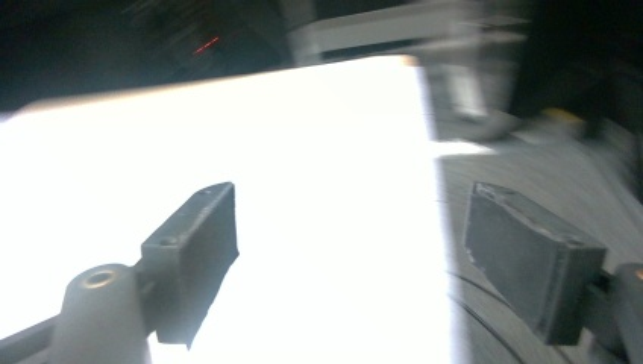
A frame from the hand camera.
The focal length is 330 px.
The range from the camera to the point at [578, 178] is 383 millimetres.
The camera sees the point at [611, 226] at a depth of 335 millimetres.
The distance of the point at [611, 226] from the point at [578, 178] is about 70 millimetres.
